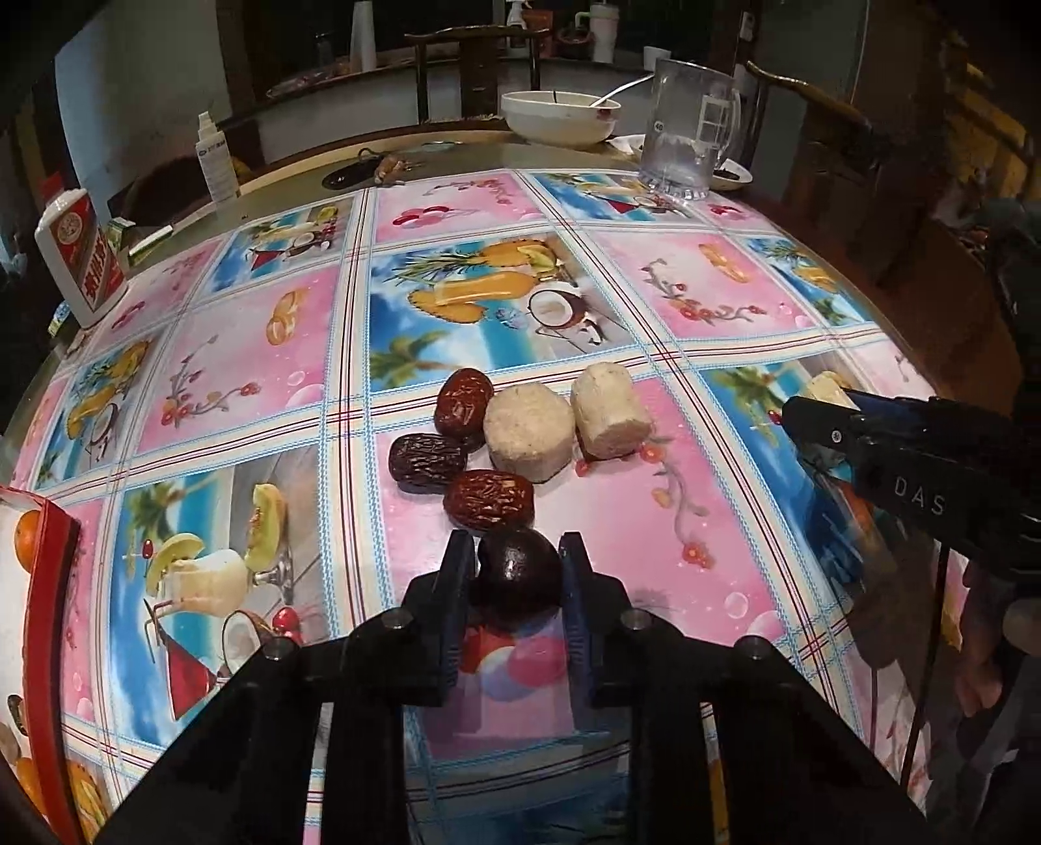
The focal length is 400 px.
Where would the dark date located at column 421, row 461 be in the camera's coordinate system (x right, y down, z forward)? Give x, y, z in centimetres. (-3.2, 0.8, 13.2)
